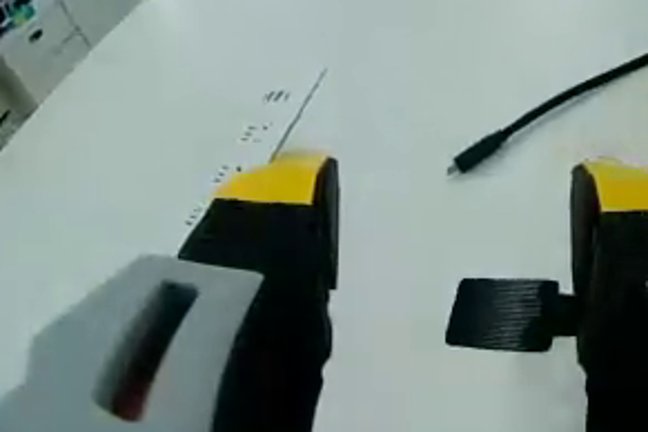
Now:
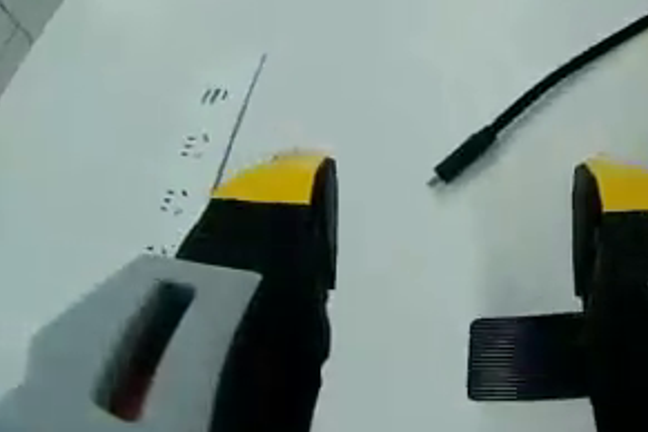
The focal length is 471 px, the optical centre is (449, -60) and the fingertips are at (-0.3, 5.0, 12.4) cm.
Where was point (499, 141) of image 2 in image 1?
[511, 142]
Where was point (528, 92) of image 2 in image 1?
[543, 104]
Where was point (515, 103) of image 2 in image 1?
[529, 112]
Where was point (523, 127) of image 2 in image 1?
[532, 133]
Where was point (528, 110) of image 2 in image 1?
[539, 120]
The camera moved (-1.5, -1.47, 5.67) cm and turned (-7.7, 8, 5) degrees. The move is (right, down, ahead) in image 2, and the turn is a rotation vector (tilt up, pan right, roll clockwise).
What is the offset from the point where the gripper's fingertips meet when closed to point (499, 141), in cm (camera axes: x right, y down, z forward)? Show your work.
In image 1: (511, 142)
Lens distortion: large, but it has little effect on this depth
Without the rotation = (511, 142) rotated by (7.7, -8, -5) degrees = (457, 66)
Disparity in y = 66 - 141 = -75 px
Pixels from centre = 66 - (-60) = 126 px
Depth = (focal length × move down - pixels from centre × move ahead) / disparity = (471 × (-1.47) - 126 × 5.67) / (-75) = (-692.37 - 714.42) / (-75) = -1406.79 / (-75) = 18.8 cm
Right of the camera ≈ 2.2 cm
Down from the camera ≈ 8.6 cm
From the fingertips = (right, down, depth) - fingertips = (2.2, 8.6, 18.8) - (-0.3, 5.0, 12.4) = (2.5, 3.6, 6.4) cm
Between the fingers? no
